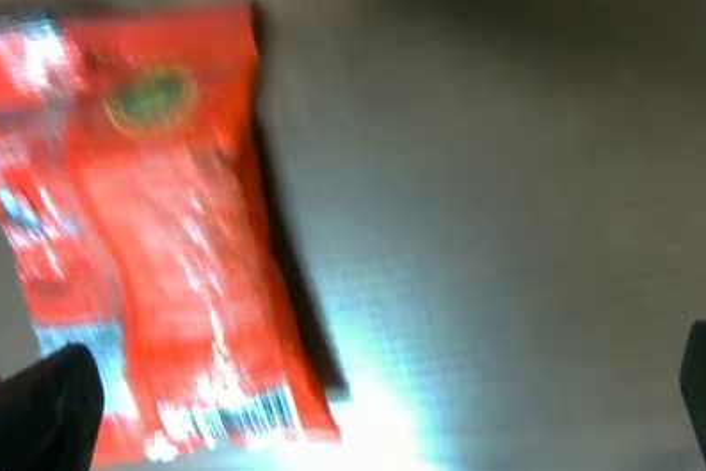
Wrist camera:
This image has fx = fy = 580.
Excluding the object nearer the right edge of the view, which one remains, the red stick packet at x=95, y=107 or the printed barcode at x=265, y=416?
the red stick packet
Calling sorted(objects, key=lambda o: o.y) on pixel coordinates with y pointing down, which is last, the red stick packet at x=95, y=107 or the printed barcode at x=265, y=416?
the printed barcode
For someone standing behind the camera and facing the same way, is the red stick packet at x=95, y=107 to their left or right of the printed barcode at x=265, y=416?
left
